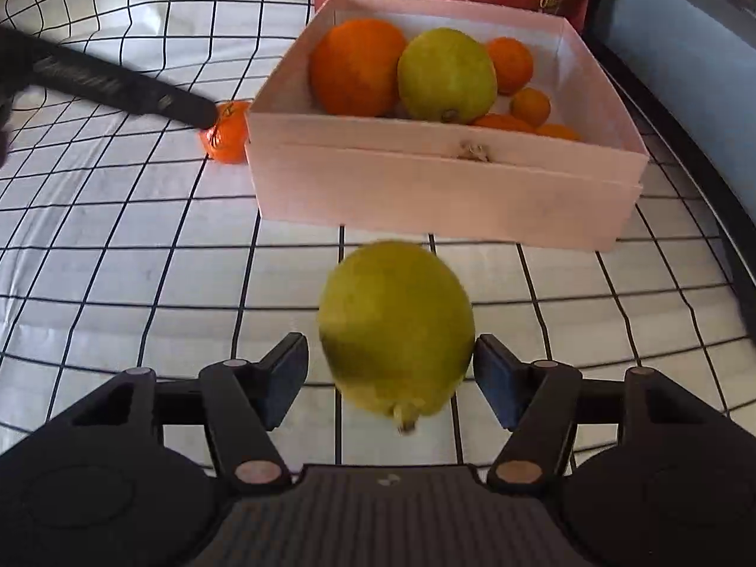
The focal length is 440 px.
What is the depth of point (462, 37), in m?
0.243
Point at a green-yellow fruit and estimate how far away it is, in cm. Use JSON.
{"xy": [444, 70], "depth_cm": 23.7}
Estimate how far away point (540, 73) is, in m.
0.351
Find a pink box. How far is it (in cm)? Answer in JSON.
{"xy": [319, 169], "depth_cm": 21.3}
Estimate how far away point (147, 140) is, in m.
0.299
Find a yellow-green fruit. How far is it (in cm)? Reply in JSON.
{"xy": [395, 313], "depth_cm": 11.2}
